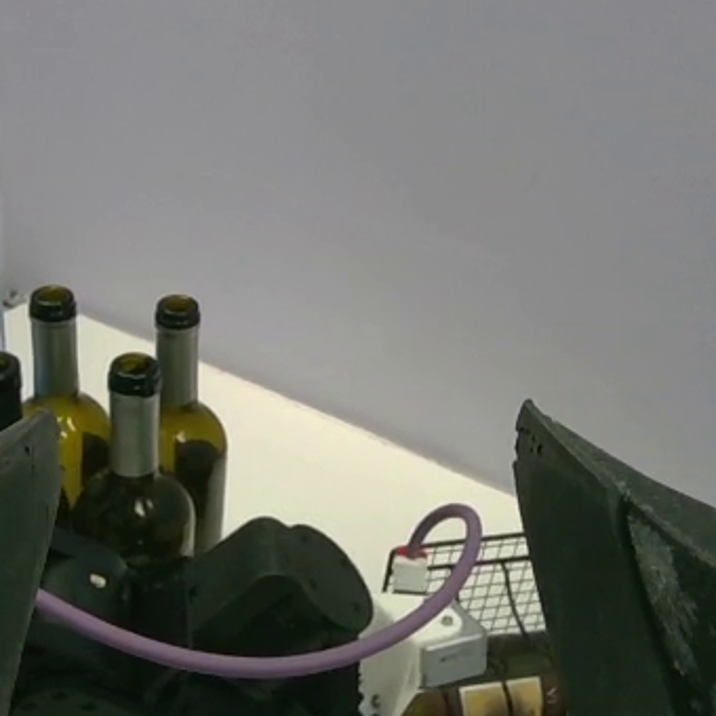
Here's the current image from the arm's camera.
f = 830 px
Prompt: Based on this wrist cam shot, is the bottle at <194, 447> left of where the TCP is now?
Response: yes

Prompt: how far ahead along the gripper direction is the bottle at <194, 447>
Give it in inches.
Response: Estimated 8.4 in.

